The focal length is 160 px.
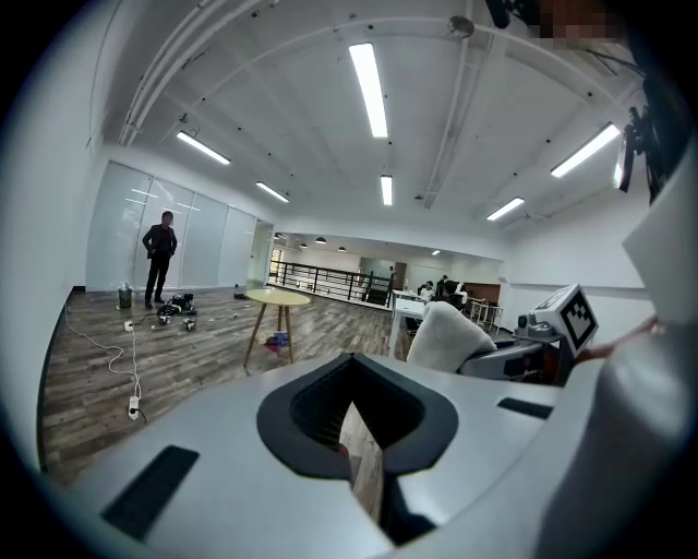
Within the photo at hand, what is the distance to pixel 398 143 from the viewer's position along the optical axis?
2657 millimetres

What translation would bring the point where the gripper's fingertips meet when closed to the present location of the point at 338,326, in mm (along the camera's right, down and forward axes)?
(-205, 893, 2900)

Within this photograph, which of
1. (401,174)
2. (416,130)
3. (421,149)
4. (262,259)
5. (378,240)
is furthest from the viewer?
(262,259)

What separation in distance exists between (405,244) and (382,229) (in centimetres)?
85.1

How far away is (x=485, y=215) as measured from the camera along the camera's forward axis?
3.90m

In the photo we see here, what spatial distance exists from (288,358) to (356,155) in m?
4.16

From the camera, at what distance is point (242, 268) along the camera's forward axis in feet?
16.10

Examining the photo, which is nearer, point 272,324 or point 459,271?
point 272,324

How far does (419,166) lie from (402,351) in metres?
3.82

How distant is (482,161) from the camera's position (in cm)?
227.4

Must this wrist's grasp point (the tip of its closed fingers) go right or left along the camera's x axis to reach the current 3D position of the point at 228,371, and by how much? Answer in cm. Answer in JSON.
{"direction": "left", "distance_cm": 109.1}

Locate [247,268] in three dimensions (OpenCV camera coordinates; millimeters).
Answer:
(-3498, -298, 5111)

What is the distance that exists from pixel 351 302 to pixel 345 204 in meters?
3.35

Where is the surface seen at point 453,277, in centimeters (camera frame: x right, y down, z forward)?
(393.4, 4.3, 562.1)

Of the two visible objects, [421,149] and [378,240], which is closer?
[421,149]

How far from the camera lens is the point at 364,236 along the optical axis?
17.089 ft

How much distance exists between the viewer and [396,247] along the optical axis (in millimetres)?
6026

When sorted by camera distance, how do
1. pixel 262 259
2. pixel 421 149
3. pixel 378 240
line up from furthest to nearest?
pixel 262 259 → pixel 378 240 → pixel 421 149

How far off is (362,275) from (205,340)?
15.320 ft

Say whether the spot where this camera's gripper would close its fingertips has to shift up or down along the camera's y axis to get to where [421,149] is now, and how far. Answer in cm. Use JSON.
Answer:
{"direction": "up", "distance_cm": 259.4}

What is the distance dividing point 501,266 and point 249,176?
8.59 meters

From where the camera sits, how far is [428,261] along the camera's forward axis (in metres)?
5.80

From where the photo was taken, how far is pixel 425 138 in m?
2.32

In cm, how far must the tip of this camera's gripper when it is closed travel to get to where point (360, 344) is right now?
246.8

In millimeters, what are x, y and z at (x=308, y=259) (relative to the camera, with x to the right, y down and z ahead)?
(-1640, -699, 6440)

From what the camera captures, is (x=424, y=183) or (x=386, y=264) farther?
(x=386, y=264)

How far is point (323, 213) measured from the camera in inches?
219.11
